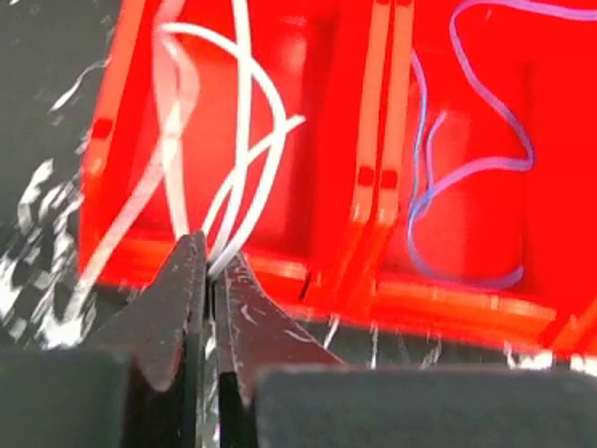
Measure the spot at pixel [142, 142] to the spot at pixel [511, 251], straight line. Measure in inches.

8.0 inches

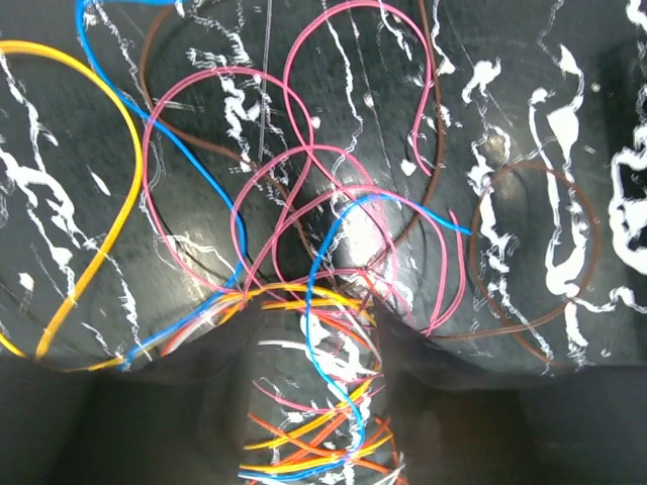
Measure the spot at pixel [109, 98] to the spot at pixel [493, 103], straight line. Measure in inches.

6.9 inches

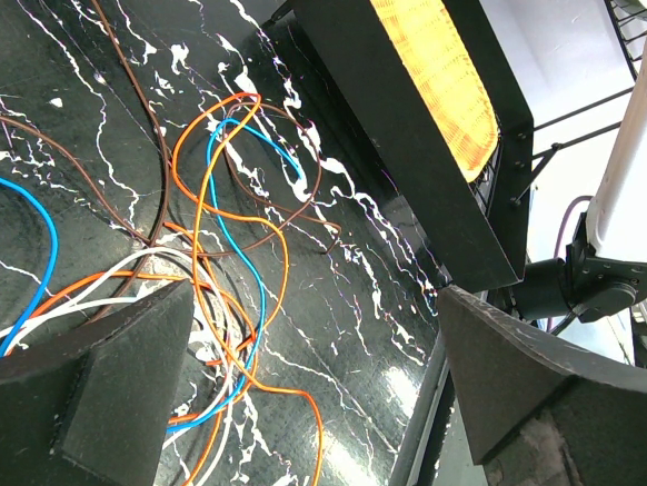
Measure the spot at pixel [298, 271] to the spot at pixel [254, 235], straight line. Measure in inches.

1.5 inches

